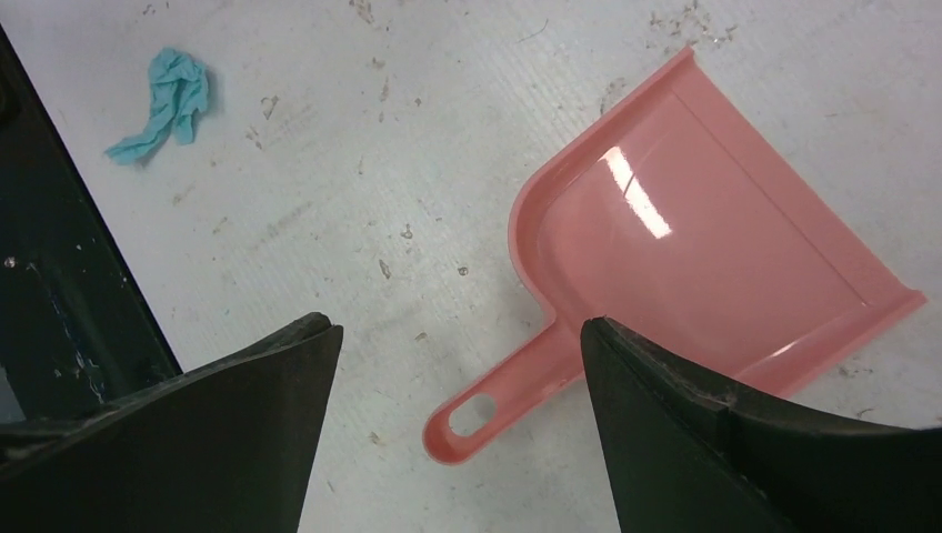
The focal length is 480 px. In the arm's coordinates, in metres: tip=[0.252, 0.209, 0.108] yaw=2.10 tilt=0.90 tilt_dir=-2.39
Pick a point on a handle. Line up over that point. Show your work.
Handle: at (541, 366)
Spot straight below the gripper: (515, 299)
Error right in the image ≈ 0.017 m
Error up in the image ≈ -0.026 m
Image right, in the arm's axes = (cos(yaw), sin(yaw)) = (cos(2.10), sin(2.10)) = (-0.505, 0.863)
Image up, in the arm's axes = (-sin(yaw), cos(yaw)) = (-0.863, -0.505)
Move = error right × image right + error up × image up = 0.017 × (-0.505, 0.863) + (-0.026) × (-0.863, -0.505) = (0.014, 0.028) m
New position = tip + move = (0.252, 0.209) + (0.014, 0.028) = (0.266, 0.237) m
Length of the move = √(0.014² + 0.028²) = 0.031 m
Lined up before the move (within 0.02 m)? 0.031 ≥ 0.02, so no
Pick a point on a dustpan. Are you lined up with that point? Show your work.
Dustpan: at (678, 238)
Spot straight below the gripper: (515, 299)
Error right in the image ≈ 0.077 m
Error up in the image ≈ 0.031 m
Image right, in the arm's axes = (cos(yaw), sin(yaw)) = (cos(2.10), sin(2.10)) = (-0.505, 0.863)
Image up, in the arm's axes = (-sin(yaw), cos(yaw)) = (-0.863, -0.505)
Move = error right × image right + error up × image up = 0.077 × (-0.505, 0.863) + 0.031 × (-0.863, -0.505) = (-0.066, 0.051) m
New position = tip + move = (0.252, 0.209) + (-0.066, 0.051) = (0.186, 0.260) m
Length of the move = √((-0.066)² + 0.051²) = 0.083 m
Lined up (within 0.02 m)? 0.083 ≥ 0.02, so no
